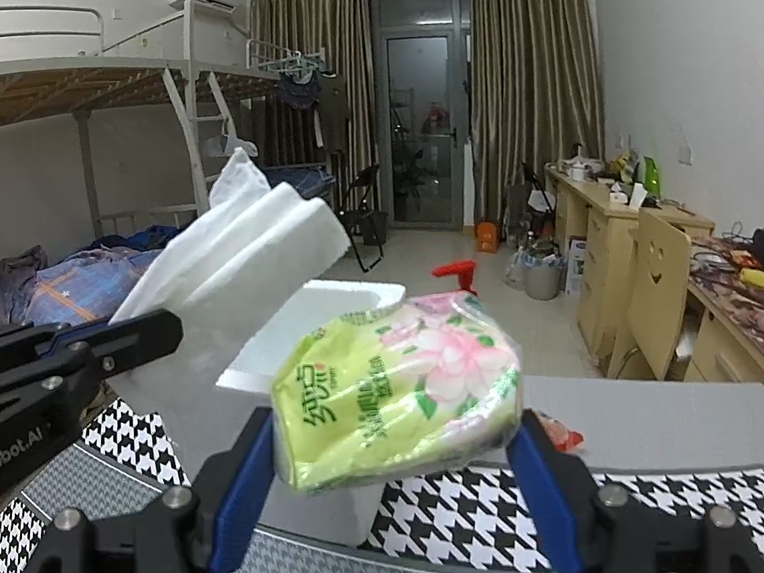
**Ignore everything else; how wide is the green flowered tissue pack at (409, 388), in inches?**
2.7in

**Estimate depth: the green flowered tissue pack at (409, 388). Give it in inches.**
4.3in

